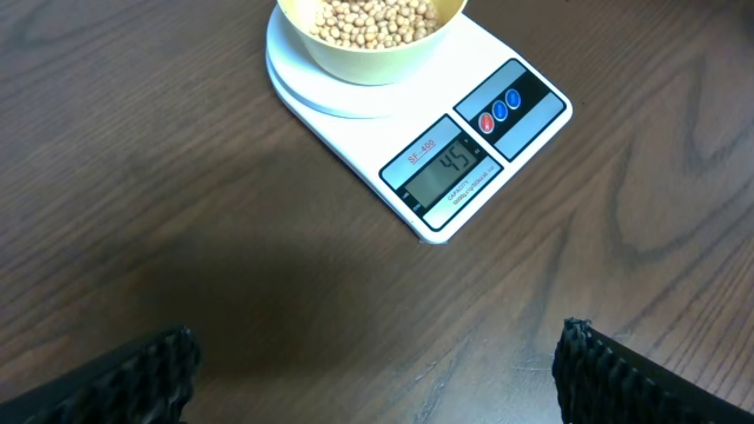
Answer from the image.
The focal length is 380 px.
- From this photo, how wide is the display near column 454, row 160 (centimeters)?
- The display near column 454, row 160: about 2.0 centimeters.
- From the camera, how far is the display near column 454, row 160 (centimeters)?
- I'd estimate 25.5 centimeters.
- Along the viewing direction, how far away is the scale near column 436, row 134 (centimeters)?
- Looks like 25.9 centimeters.
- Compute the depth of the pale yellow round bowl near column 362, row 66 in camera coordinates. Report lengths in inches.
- Depth: 8.8 inches.
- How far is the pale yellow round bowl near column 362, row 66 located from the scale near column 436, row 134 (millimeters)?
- roughly 68 millimeters
